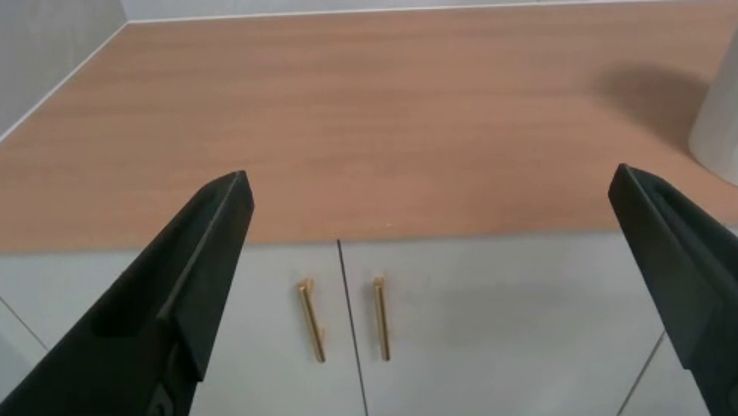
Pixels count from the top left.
Operator: Between the spot at pixel (293, 306) and the spot at pixel (236, 0), which is nearer the lens? Answer in a sentence.
Robot: In the comparison between the spot at pixel (236, 0) and the spot at pixel (293, 306), the closer to the camera is the spot at pixel (293, 306).
Operator: From the camera's point of view, is the spot at pixel (350, 404) or the spot at pixel (304, 309) farther away? Answer in a sentence.
Robot: Of the spot at pixel (304, 309) and the spot at pixel (350, 404), the one farther from the camera is the spot at pixel (350, 404).
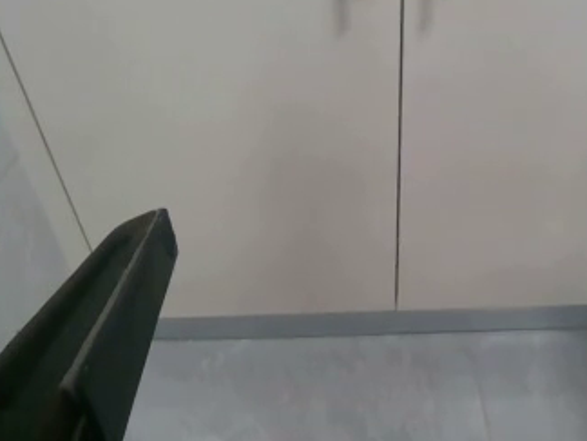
Operator: Between the spot at pixel (421, 316) and the spot at pixel (490, 73), which is nearer the lens? Answer in a sentence.
Robot: In the comparison between the spot at pixel (490, 73) and the spot at pixel (421, 316), the closer to the camera is the spot at pixel (490, 73).
Operator: From the camera's point of view, is the spot at pixel (283, 414) or the spot at pixel (327, 118) farther away? Answer in a sentence.
Robot: Of the spot at pixel (327, 118) and the spot at pixel (283, 414), the one farther from the camera is the spot at pixel (283, 414).
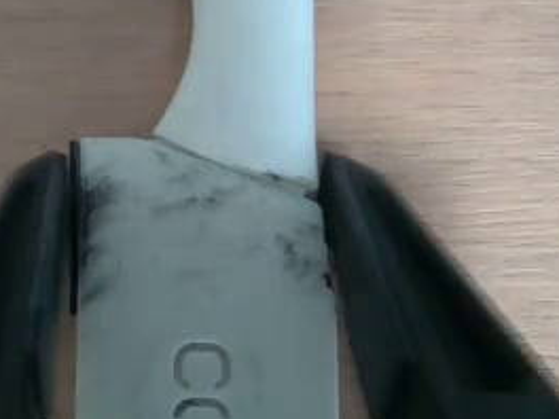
Operator: From the camera's point of view, is the spot at pixel (246, 92) or the spot at pixel (490, 115) farther away? Answer in a sentence.
Robot: Of the spot at pixel (490, 115) and the spot at pixel (246, 92), the one farther from the camera is the spot at pixel (490, 115).
